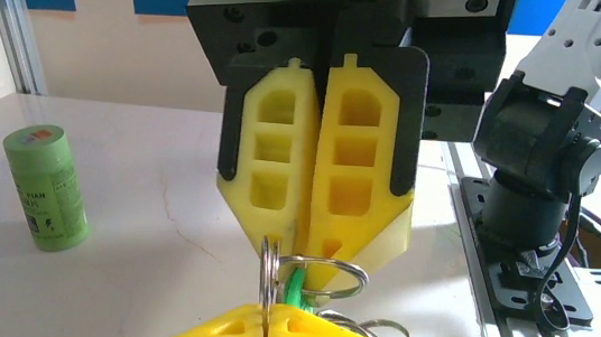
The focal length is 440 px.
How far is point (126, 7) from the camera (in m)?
0.730
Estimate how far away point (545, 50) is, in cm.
33.2
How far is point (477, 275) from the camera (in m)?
0.376
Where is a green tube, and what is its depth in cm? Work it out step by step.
Location: (46, 187)
Opposite edges: (30, 127), (67, 249)
Span in pixels = sqrt((67 - 30)^2 + (249 - 127)^2) = 127 px
Actual span: about 11.5 cm
Distance from the camera = focal length * actual span / span in pixels = 440 * 11.5 / 127 = 39.8 cm
